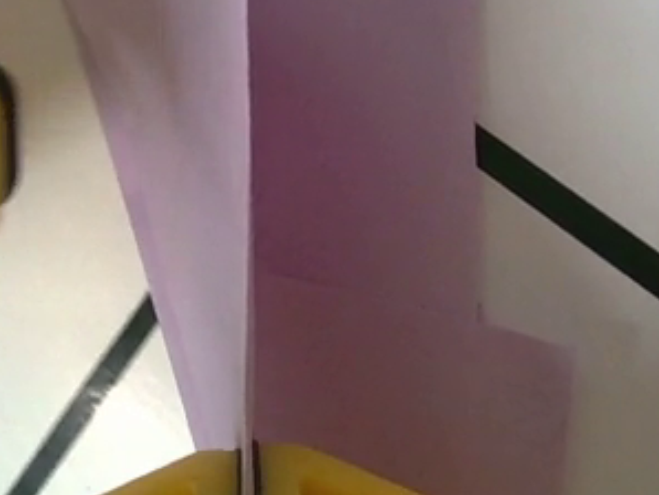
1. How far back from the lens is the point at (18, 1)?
about 12.5 centimetres
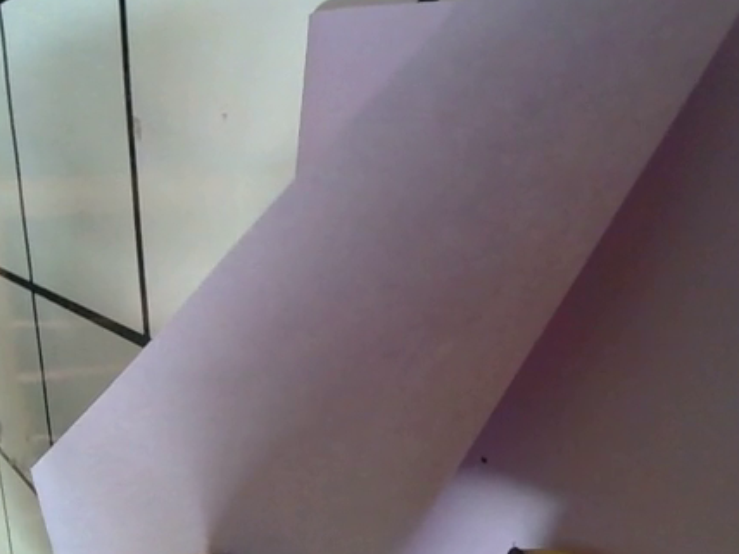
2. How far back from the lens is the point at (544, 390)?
about 9.0 centimetres
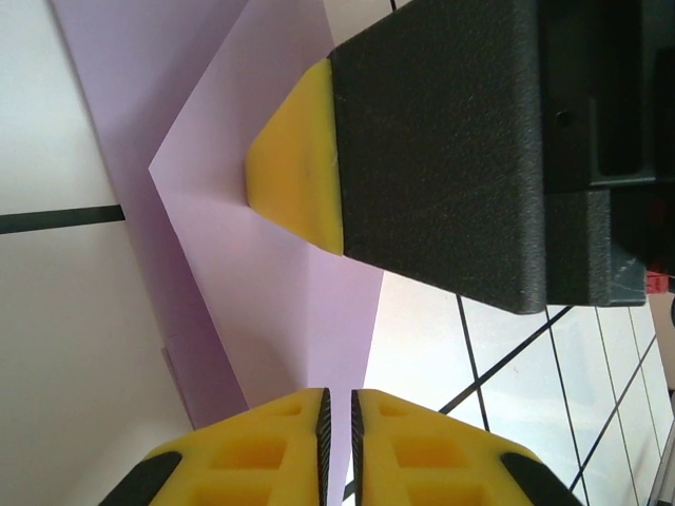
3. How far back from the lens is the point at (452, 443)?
about 6.9 centimetres
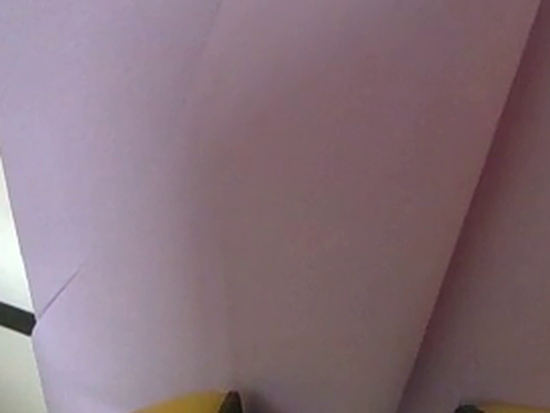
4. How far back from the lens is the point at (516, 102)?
about 7.1 centimetres
